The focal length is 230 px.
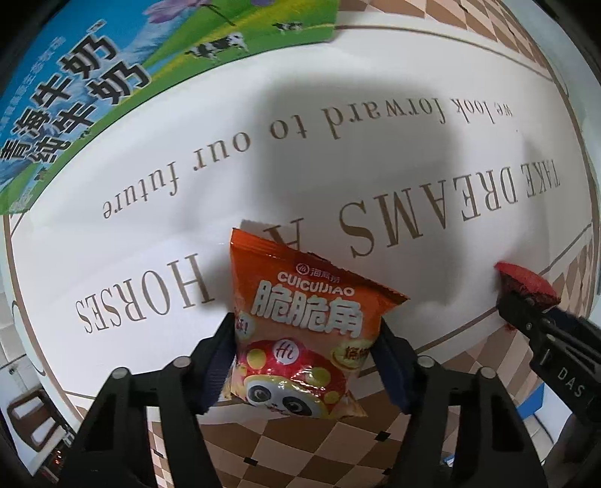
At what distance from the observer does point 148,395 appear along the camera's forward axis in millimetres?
56

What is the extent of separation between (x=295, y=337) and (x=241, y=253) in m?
0.04

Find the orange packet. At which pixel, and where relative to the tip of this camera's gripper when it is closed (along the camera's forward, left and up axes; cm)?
(301, 327), offset (-4.4, 0.0, 0.7)

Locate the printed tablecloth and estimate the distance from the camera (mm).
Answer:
(263,124), 87 mm

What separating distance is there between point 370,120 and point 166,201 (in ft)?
0.32

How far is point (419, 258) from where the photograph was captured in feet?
0.31

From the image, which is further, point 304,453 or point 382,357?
point 304,453

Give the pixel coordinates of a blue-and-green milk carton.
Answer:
(113,64)

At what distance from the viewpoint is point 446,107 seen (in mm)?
87

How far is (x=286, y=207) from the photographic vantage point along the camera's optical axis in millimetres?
91

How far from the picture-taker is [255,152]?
0.288ft

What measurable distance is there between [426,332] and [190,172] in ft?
0.44

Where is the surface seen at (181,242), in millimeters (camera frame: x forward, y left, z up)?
(90, 52, 5)

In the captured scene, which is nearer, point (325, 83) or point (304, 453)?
point (325, 83)

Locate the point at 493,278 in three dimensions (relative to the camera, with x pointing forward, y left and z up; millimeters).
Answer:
(100, -112, -14)

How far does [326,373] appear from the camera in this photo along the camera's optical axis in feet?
0.28

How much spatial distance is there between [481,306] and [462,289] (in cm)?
2.2

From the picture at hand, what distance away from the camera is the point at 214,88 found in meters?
0.08

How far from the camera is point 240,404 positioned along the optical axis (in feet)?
0.33
